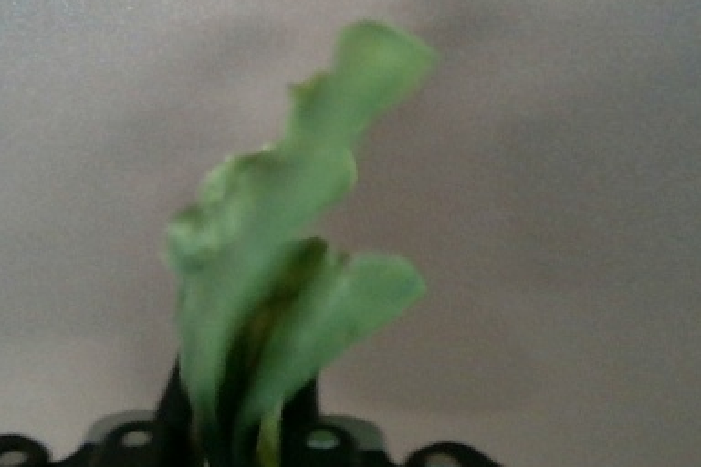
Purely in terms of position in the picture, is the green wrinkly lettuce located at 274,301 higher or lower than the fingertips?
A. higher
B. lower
A.
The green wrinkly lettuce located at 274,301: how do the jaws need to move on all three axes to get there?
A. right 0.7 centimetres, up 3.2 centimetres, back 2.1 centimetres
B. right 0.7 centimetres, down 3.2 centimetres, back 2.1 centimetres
A.
